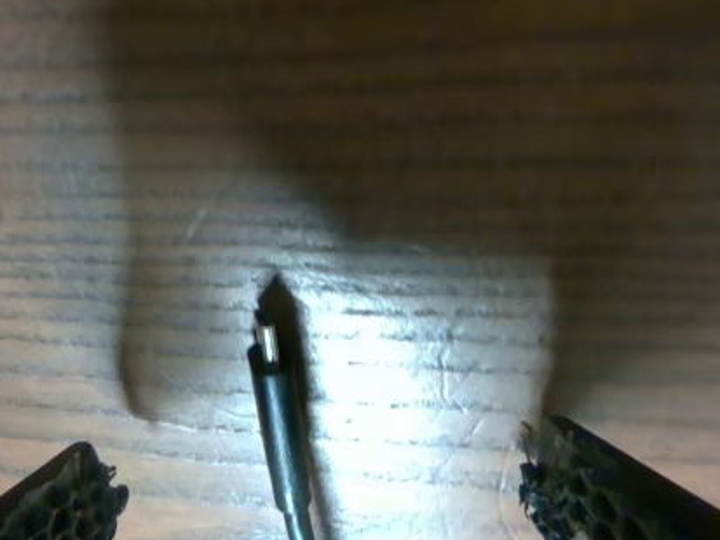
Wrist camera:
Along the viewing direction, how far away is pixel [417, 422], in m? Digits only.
0.100
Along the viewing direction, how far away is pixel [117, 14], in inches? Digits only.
2.7
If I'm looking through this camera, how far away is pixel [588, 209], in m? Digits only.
0.081
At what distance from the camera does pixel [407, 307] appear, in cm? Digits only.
8.9
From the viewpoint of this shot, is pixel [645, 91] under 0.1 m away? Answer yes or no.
Yes.
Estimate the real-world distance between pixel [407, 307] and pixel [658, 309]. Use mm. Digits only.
37
